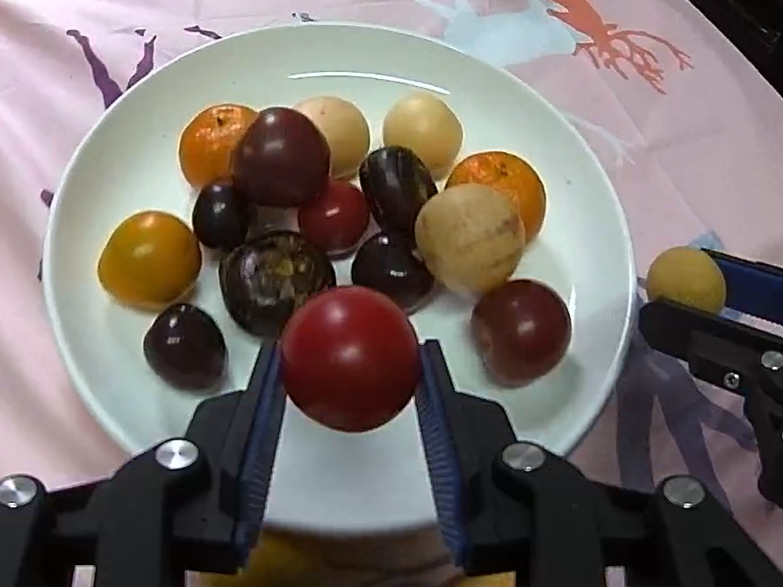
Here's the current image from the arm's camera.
The real-world width of the round red fruit is close to 29 mm.
Comparing how far the round red fruit and the white plate are from the camera, the nearer is the round red fruit.
